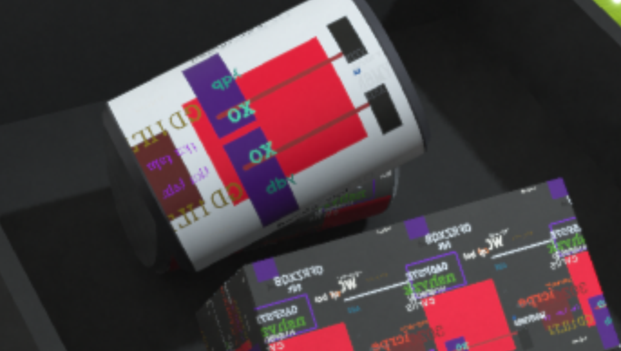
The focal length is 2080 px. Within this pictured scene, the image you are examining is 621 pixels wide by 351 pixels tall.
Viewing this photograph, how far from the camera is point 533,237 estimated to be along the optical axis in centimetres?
76.3

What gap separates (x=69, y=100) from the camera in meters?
1.002

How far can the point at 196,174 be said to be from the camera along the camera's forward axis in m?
0.780

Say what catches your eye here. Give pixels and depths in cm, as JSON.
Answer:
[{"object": "can", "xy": [268, 127], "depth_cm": 78.2}, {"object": "box", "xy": [402, 324], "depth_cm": 74.2}]

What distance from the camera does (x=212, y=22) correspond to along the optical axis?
1.011m

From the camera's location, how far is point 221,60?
797 mm

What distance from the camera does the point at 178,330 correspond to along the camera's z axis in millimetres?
870

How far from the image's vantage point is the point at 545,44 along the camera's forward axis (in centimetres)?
98.0
